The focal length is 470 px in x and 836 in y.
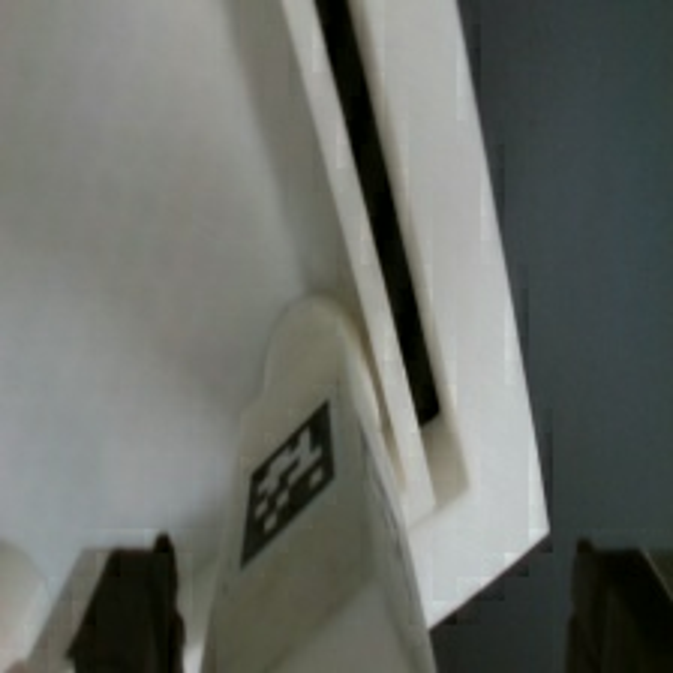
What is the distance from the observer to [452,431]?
14.5cm

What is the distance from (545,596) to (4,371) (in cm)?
19.0

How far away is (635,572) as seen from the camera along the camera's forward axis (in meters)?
0.076

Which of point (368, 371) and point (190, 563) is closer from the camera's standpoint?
point (368, 371)

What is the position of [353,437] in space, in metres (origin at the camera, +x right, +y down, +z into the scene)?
(0.002, 0.011, 0.086)

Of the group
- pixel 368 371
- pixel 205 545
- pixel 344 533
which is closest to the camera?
pixel 344 533

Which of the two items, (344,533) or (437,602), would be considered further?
(437,602)

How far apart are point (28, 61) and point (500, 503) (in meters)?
0.149

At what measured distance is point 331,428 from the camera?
90mm

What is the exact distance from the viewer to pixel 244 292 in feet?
0.485

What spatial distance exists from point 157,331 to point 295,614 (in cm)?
9.4

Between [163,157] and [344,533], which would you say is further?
[163,157]

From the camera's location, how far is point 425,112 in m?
0.117

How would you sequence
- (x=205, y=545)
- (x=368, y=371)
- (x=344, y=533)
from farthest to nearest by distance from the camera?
(x=205, y=545), (x=368, y=371), (x=344, y=533)

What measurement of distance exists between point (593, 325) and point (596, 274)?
1.0 centimetres

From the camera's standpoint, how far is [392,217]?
150mm

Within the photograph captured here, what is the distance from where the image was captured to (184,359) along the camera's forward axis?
0.485 ft

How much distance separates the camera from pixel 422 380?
0.531 ft

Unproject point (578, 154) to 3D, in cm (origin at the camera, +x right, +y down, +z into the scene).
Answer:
(7.6, -3.2, 15.2)

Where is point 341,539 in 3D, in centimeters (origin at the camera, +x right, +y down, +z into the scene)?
(0.0, 1.8, 7.3)

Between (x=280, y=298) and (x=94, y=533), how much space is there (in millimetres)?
74

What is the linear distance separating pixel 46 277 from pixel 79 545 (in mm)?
50

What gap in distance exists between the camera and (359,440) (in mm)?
86
